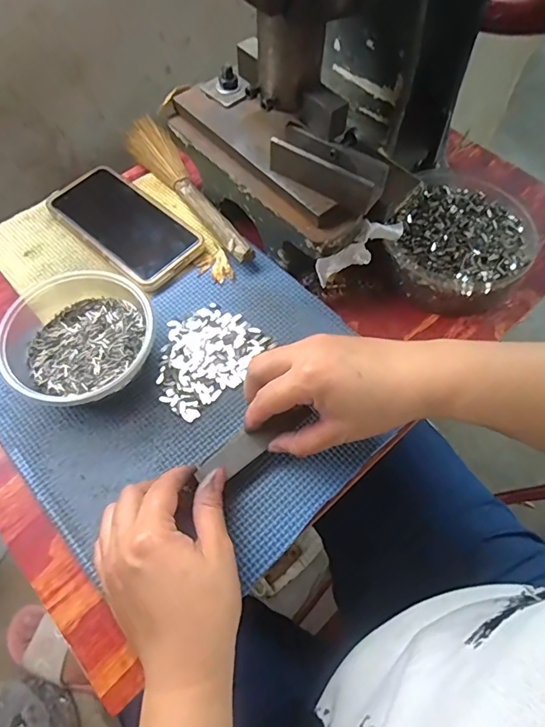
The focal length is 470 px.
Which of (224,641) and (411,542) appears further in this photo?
(411,542)

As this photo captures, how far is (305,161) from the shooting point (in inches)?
14.17

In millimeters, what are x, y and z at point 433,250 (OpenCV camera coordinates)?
(143, -101, 414)

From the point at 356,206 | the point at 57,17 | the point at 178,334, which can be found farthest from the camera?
the point at 57,17

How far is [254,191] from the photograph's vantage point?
0.395m

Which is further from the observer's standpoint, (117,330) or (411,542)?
(411,542)

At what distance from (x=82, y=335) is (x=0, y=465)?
11.7 centimetres

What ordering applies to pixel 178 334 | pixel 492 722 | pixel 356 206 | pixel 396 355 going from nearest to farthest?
1. pixel 492 722
2. pixel 396 355
3. pixel 356 206
4. pixel 178 334

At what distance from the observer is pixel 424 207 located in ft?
1.432

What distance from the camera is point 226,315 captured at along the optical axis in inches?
16.06

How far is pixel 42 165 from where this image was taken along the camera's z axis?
0.603 meters

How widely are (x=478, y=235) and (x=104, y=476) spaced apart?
37.4 centimetres

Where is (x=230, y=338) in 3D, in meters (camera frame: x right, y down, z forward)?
(-0.036, -0.022, 0.395)

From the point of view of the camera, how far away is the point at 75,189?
0.470 metres

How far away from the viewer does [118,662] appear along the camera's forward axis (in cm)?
30.0

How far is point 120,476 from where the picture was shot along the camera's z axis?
34.6cm

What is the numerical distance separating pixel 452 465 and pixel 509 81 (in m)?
0.754

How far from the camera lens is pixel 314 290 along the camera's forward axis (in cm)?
42.6

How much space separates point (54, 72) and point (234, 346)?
1.357 ft

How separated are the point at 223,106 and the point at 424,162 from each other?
21.4 centimetres

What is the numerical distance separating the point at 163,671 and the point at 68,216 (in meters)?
0.394

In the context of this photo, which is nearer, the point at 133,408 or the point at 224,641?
the point at 224,641

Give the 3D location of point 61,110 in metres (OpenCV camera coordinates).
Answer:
(-0.258, -0.308, 0.570)
